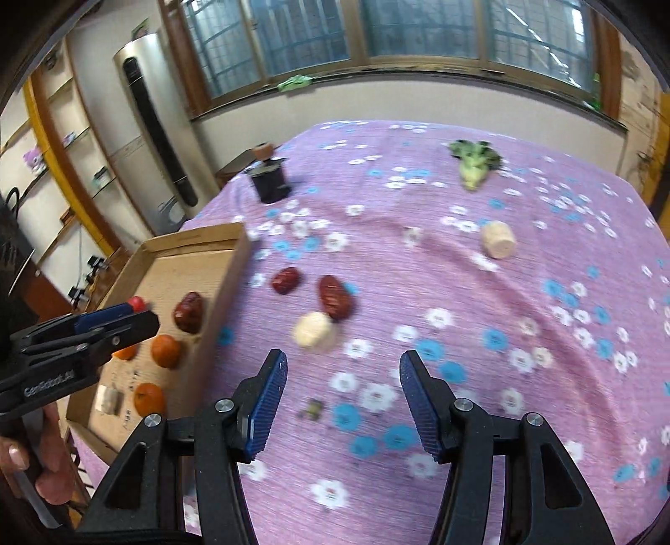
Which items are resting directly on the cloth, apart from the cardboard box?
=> The items include a green leafy vegetable, two reddish-brown wrinkled date-like objects, two pale rounded pieces, a small dark greenish item and a dark container with a brown top.
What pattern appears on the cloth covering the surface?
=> The cloth bears a pattern of white and blue flowers.
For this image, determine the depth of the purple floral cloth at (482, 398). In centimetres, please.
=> I'd estimate 15.8 centimeters.
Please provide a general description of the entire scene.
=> The image shows an indoor space viewed through a wide-angle camera, with black gripper jaws in the foreground and a cloth-covered surface before them. Several food-like items lie on the surface, and an open cardboard box holding further items stands on the left. Windows line the far wall, and shelves are visible at the left.
